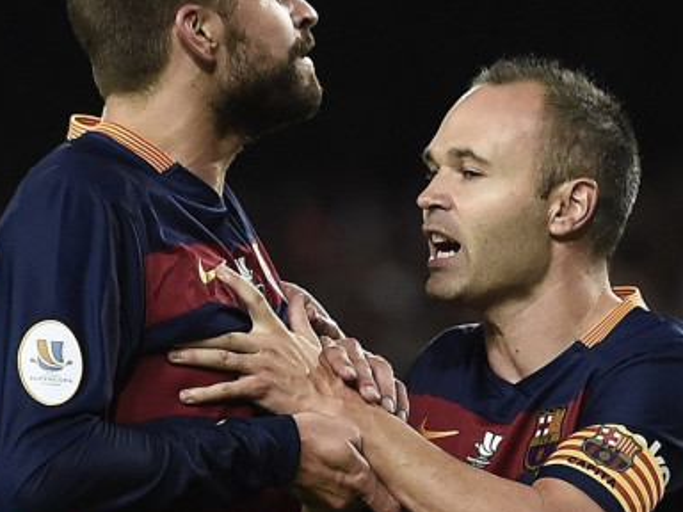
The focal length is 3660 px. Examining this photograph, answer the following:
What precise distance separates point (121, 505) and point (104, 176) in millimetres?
663

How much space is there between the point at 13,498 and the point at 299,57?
57.0 inches

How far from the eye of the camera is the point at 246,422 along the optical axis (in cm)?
641

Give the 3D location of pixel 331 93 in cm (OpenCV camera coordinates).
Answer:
(-8, -130, 2924)

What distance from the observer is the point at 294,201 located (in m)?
26.7

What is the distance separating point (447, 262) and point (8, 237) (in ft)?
5.97

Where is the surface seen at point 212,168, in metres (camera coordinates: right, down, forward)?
(-0.25, -0.17, 7.02)

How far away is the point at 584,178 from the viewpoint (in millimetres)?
7793

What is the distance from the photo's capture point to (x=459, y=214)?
778 centimetres

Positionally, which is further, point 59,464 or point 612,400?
point 612,400

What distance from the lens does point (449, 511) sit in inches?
267

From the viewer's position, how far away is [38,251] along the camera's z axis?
610 cm

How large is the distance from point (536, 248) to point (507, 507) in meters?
1.11

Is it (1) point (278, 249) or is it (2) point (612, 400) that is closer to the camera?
(2) point (612, 400)

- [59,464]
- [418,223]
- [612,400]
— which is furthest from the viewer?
[418,223]

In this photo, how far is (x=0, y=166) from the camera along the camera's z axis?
2967 centimetres

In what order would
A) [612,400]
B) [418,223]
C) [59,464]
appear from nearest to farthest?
[59,464] → [612,400] → [418,223]

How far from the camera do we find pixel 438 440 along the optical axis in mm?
7815

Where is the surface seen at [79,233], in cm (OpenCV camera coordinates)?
(-44, -4, 614)

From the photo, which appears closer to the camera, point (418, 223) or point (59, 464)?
point (59, 464)

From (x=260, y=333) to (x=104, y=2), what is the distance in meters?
0.69

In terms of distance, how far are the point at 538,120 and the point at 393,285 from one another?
52.0 ft

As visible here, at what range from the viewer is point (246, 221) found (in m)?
7.29
